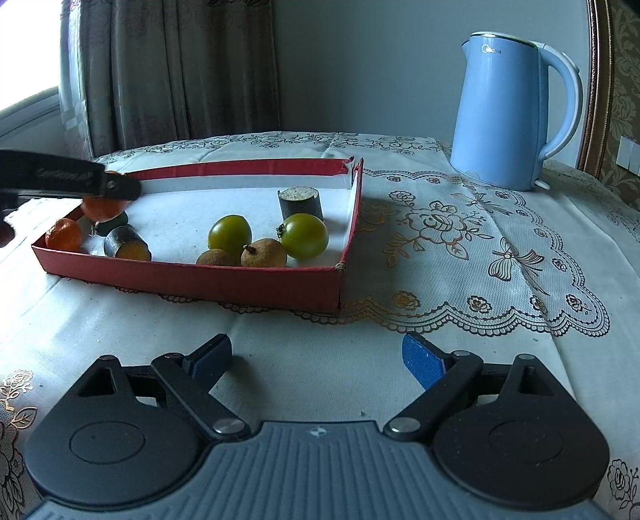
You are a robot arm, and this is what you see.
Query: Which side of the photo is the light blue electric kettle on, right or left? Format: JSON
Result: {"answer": "right"}
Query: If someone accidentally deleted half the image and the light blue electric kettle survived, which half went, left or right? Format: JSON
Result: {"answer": "left"}
